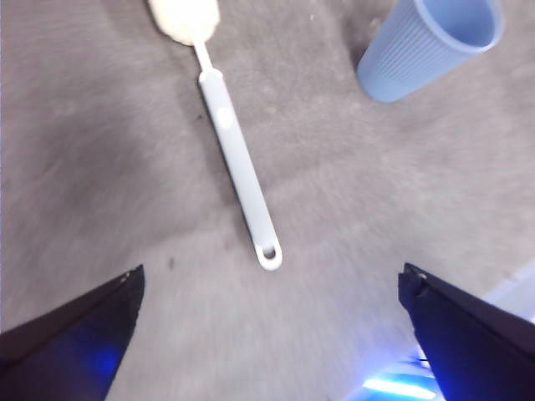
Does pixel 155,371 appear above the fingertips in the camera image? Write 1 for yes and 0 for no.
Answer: 0.
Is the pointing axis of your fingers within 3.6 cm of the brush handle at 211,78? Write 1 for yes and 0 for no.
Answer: 0
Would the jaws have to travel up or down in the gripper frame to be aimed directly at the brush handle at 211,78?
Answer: The gripper should go up.
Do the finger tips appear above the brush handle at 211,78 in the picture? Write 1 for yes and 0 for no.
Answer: 0.
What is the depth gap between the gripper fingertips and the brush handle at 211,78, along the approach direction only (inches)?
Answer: The brush handle at 211,78 is 8.3 in ahead.
